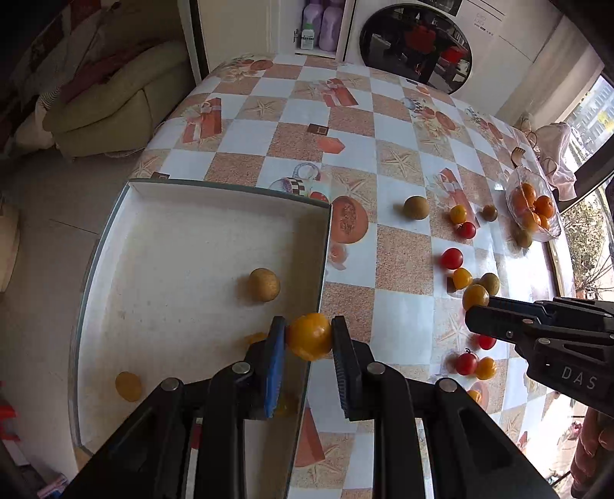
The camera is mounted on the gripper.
Query: Depth estimate for pixel (162, 190), please. Round it.
Result: 0.20 m
Query: What's the range from the camera to pixel (218, 150)? Round it.
Result: 0.25 m
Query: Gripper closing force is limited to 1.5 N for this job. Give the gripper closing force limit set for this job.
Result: The gripper closing force limit is 1.5 N.
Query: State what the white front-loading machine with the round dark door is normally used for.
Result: Washing clothes
Query: Out of the yellow tomato at (310, 336) and the tray at (230, 192), which one is the farther away?
Result: the tray
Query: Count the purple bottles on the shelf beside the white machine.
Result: There are two purple bottles.
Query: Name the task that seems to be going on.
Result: Sorting small fruits into a tray
